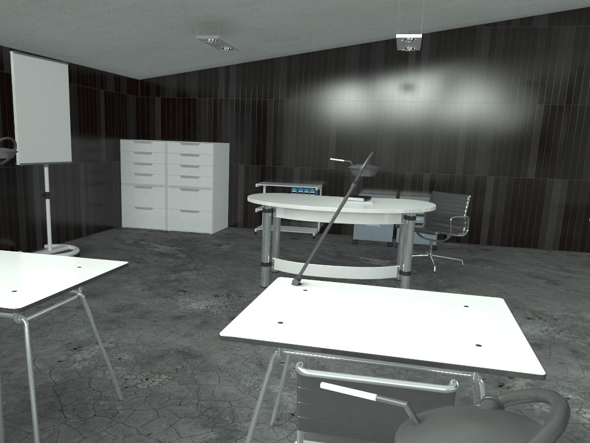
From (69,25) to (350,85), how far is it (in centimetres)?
343

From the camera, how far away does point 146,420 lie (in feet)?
7.42

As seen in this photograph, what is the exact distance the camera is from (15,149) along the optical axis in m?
2.34

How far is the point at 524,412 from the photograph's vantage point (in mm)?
2438

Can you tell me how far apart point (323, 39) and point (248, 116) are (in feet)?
4.95

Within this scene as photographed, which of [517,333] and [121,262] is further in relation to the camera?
[121,262]

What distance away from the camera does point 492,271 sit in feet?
16.9

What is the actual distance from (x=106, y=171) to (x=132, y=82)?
136cm

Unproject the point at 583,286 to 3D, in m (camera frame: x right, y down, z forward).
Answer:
(2.66, 0.60, 4.72)

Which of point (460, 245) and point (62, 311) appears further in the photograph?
point (460, 245)

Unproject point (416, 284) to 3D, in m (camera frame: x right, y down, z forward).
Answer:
(1.08, 0.56, 4.57)

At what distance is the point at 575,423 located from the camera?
2356 millimetres

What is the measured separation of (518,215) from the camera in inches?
251

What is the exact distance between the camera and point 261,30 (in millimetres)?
5270

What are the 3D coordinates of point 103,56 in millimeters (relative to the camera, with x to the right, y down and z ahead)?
(-2077, -1794, 5585)

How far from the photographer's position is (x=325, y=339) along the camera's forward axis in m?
1.51

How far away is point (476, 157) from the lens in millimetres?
6362

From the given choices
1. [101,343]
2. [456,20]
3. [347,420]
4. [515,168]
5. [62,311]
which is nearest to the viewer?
[347,420]

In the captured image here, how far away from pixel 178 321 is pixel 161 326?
13 centimetres

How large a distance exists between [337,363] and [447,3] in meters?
3.87

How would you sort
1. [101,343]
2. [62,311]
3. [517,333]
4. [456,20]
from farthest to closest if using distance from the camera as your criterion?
[456,20]
[62,311]
[101,343]
[517,333]

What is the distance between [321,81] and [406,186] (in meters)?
1.74
